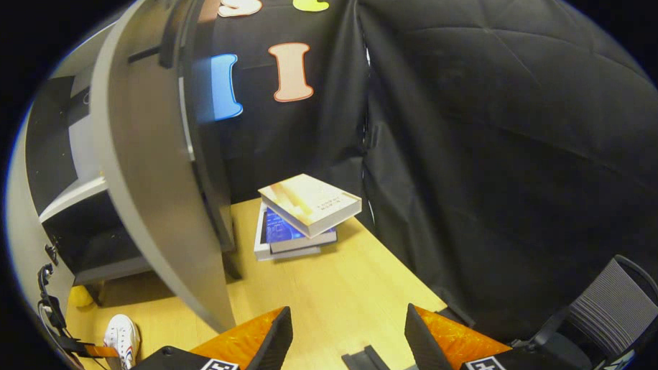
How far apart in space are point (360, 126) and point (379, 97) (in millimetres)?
170

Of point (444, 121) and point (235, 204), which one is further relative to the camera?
point (235, 204)

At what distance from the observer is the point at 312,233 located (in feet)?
1.596

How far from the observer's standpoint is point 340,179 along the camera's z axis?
100.8 cm

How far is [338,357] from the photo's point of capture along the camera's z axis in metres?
0.269

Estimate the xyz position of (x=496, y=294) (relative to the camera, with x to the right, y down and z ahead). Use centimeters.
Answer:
(54.6, 38.3, 51.3)

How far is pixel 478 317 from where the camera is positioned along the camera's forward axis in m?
0.574

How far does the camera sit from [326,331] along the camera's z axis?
0.323 m

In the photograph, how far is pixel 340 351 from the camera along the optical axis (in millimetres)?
280

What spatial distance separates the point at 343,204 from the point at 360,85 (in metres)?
0.661

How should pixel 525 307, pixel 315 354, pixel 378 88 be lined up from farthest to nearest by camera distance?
pixel 378 88, pixel 525 307, pixel 315 354

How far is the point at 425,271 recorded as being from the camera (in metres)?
0.793

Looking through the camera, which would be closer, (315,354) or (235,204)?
(315,354)

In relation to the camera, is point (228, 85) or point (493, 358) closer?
point (493, 358)

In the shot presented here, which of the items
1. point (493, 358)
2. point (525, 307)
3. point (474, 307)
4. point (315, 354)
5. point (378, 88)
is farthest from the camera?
point (378, 88)

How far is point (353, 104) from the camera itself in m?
0.926

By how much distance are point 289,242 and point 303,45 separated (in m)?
0.855

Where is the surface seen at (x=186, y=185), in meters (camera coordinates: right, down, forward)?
(-0.183, -0.006, 0.253)

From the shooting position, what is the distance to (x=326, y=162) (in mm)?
1003

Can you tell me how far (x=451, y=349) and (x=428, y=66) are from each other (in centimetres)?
81.7

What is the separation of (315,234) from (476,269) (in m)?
0.553

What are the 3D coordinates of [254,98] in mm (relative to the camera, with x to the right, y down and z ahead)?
(-272, -366, 752)

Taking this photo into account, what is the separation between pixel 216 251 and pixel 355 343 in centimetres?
29.0
